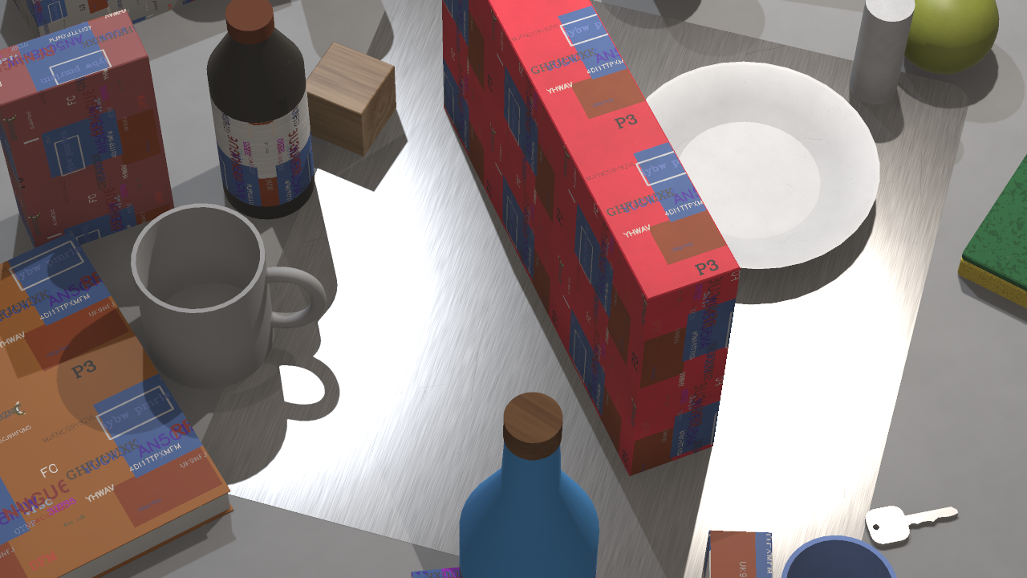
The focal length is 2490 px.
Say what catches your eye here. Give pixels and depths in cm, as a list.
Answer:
- bottle (261,114): 159.4 cm
- plate (771,158): 171.8 cm

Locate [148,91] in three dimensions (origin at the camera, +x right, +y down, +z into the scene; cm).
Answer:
(-23.1, -12.5, 158.0)

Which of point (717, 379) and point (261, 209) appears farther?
point (261, 209)

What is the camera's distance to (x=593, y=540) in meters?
1.338

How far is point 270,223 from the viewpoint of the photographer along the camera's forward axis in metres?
1.687

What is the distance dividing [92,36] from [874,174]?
0.530 metres

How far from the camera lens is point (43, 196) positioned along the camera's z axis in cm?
161.7

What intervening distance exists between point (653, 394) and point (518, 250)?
20.2 cm

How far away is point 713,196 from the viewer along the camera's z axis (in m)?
1.699

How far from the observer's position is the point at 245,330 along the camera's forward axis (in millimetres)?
1576

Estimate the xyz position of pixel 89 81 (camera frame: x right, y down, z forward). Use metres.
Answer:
(-0.264, -0.129, 1.548)

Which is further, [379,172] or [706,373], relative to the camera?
[379,172]

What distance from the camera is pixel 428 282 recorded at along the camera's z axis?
1661 mm

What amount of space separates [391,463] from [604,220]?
24.3 cm

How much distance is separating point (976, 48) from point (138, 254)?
0.596 m

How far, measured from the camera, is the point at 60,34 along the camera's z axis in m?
1.562

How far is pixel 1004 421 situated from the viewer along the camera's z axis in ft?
5.269

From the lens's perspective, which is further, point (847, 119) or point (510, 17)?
point (847, 119)
